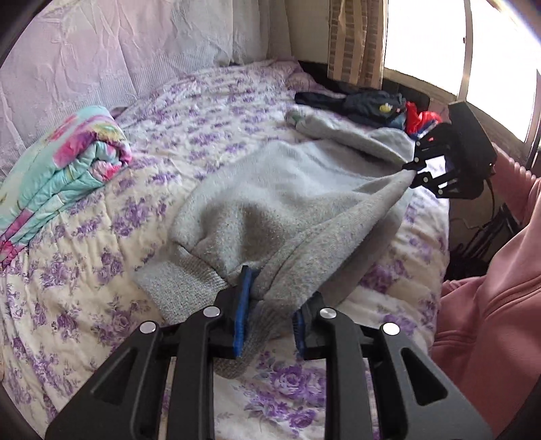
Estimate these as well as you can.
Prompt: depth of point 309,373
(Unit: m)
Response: Roughly 0.135 metres from the viewpoint.

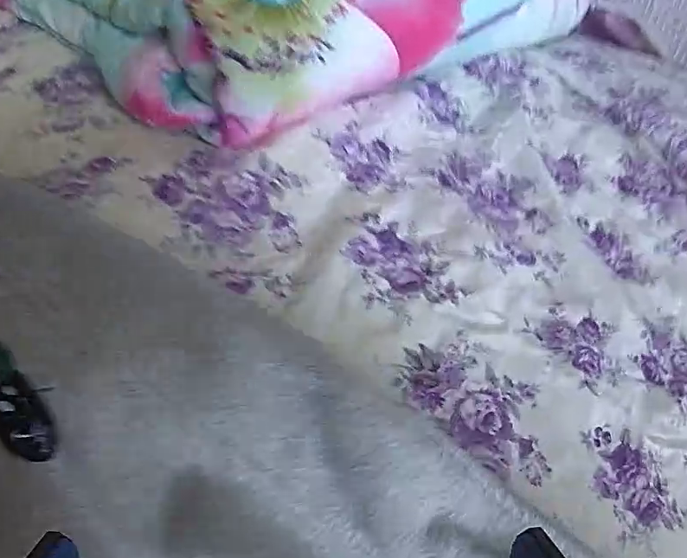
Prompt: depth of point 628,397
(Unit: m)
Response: Roughly 0.246 metres from the viewpoint.

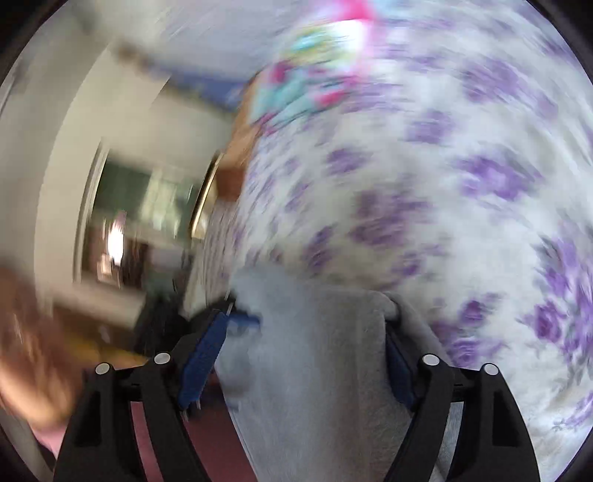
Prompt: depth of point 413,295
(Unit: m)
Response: Roughly 0.142 metres from the viewpoint.

